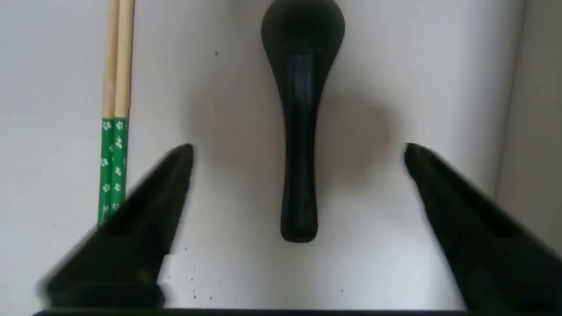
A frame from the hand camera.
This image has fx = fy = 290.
Q1. Not the pixel distance, the real one: how far is the spot at pixel column 272, row 115 from the spot at pixel column 370, row 46? I need it in centimeters. Just the number.
A1. 6.7

Q2. Between the spot at pixel column 18, row 194 and the spot at pixel column 370, row 46, which is at greater depth?
A2. spot at pixel column 18, row 194

Q3. depth from camera for the spot at pixel column 452, row 109
I need it in centimeters. Just the number.
A3. 16.2

Q4. Measure the straight-line distance from the spot at pixel column 39, row 155 to the spot at pixel column 18, row 194. I need it in centimeters. Just the number.
A4. 3.0

Q5. How far does the camera sit from the spot at pixel column 419, row 254? I need it in centimeters. Just the number.
A5. 17.2

